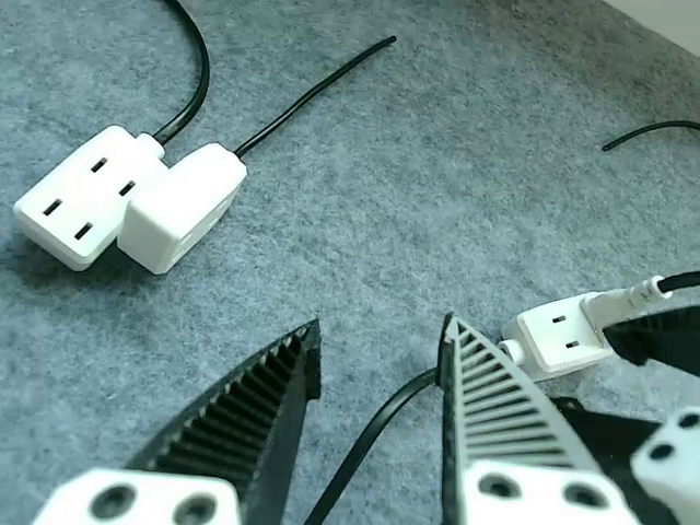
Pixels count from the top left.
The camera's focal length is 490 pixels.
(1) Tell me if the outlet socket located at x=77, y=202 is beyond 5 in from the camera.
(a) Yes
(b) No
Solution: a
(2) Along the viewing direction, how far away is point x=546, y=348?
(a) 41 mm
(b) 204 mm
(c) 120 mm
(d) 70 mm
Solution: b
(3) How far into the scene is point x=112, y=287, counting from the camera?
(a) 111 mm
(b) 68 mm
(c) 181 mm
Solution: c
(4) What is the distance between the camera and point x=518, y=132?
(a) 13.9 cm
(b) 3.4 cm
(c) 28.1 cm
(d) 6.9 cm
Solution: c
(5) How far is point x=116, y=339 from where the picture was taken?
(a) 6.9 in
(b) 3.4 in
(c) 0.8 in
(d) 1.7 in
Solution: a
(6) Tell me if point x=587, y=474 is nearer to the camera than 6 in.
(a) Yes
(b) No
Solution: a
